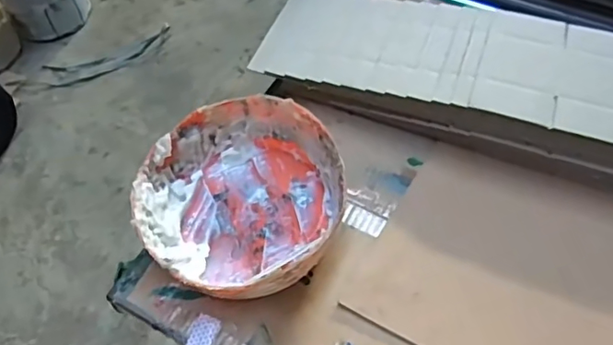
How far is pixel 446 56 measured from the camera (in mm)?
531

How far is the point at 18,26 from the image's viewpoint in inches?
72.15

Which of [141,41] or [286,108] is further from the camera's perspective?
[141,41]

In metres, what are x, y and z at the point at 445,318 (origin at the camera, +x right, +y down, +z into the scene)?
(0.117, 0.123, 0.453)

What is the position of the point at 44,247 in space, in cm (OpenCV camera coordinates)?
(-68.8, 19.7, 141.0)

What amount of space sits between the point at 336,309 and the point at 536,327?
17.1 centimetres

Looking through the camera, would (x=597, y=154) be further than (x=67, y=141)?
No

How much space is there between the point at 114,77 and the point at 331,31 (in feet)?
4.438

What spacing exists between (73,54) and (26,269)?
31.30 inches

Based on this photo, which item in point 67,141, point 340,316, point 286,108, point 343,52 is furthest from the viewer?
point 67,141

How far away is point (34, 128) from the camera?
1645 mm

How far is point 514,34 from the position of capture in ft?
1.773

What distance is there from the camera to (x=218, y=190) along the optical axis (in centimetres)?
52.3

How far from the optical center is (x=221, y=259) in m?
0.480

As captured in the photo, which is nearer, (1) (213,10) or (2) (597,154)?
(2) (597,154)

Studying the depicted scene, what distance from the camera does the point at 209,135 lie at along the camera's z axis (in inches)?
20.59

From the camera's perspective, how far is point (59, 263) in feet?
4.515

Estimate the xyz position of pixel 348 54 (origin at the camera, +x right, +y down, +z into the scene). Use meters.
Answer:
(0.043, -0.122, 0.556)

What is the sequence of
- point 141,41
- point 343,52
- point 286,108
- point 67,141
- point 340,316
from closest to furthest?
1. point 340,316
2. point 286,108
3. point 343,52
4. point 67,141
5. point 141,41

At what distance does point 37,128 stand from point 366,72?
1.414 metres

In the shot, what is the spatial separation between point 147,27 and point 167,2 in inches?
5.46

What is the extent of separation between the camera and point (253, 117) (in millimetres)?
518

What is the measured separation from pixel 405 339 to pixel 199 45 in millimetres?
1507
